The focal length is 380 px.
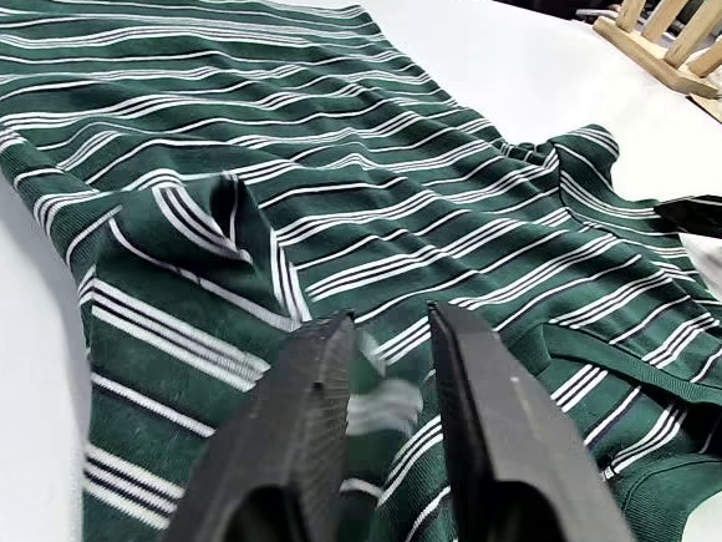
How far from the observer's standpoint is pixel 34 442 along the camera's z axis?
105mm

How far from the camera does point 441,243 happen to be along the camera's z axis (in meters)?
0.206

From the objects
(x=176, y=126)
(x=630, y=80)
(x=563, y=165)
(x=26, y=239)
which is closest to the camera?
(x=26, y=239)

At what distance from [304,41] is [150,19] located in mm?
113

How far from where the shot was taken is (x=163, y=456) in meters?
0.104

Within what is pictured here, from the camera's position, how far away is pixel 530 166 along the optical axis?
0.282 metres

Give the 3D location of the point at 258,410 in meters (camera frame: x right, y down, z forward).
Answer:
(-0.017, 0.024, 0.062)

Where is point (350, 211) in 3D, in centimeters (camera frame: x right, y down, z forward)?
(-0.5, -3.1, 19.7)

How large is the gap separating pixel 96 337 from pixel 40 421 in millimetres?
28

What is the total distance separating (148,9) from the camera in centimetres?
28.0

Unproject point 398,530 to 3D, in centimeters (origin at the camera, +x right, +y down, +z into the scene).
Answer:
(1.2, 7.9, 10.9)

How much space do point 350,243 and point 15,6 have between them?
261mm

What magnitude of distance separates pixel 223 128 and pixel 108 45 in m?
0.100

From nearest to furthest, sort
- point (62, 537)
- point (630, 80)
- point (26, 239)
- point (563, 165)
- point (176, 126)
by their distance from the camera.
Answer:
1. point (62, 537)
2. point (26, 239)
3. point (176, 126)
4. point (563, 165)
5. point (630, 80)

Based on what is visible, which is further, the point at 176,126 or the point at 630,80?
the point at 630,80

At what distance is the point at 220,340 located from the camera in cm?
12.1

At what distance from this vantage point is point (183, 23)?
0.281 meters

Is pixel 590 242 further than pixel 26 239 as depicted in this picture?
Yes

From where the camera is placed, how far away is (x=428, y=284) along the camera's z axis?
0.176 meters

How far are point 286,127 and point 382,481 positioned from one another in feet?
0.668

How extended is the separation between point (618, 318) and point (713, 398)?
0.055 m

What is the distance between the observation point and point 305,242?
0.581 ft

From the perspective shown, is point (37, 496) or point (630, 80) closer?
point (37, 496)
